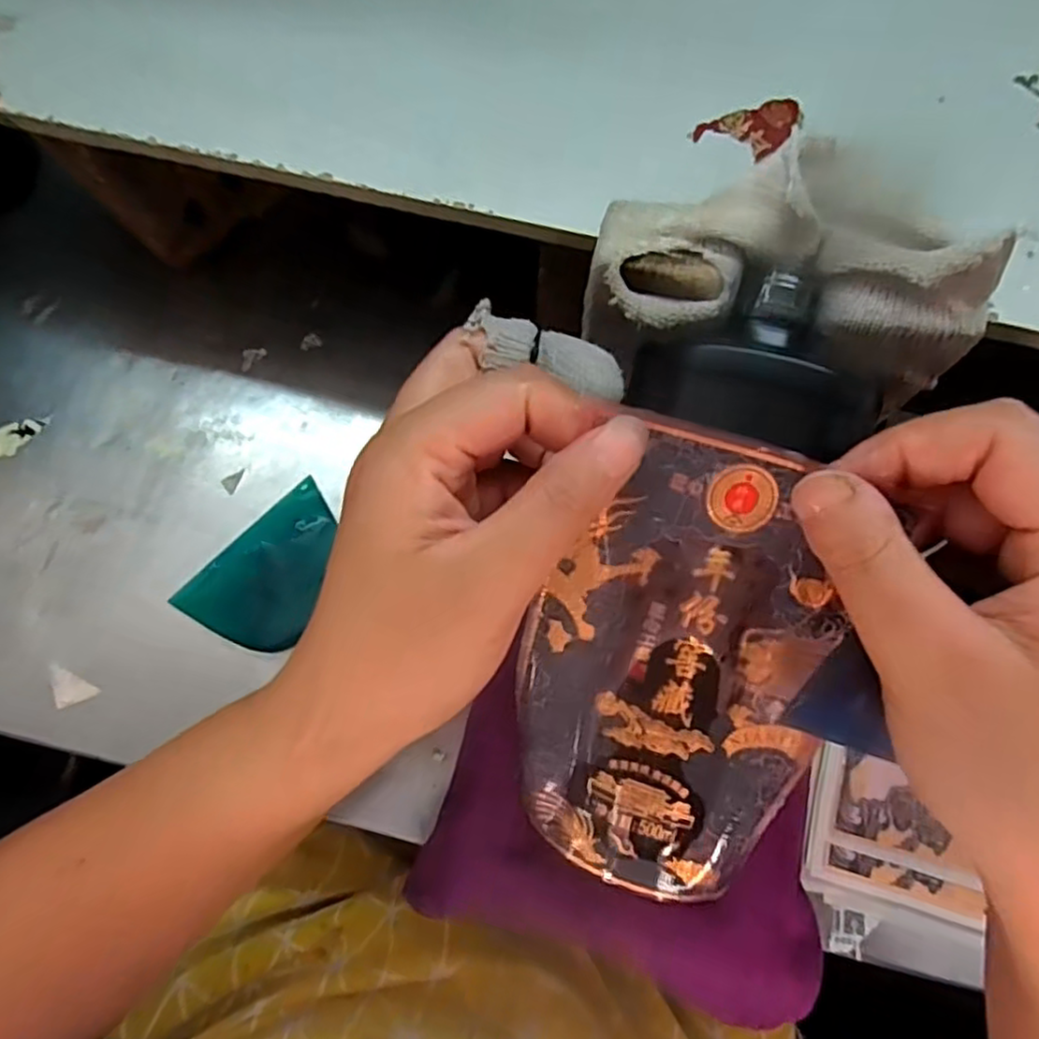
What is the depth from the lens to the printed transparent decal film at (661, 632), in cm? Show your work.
Edges: (738, 440), (614, 885)
True span parallel to the image plane ≈ 13.9 cm
Span in the image = √((738 − 614)² + (885 − 440)²) = 462 px
Focal length ≈ 690 px
Depth = focal length × true span / span in the image = 690 × 13.9 / 462 = 20.8 cm
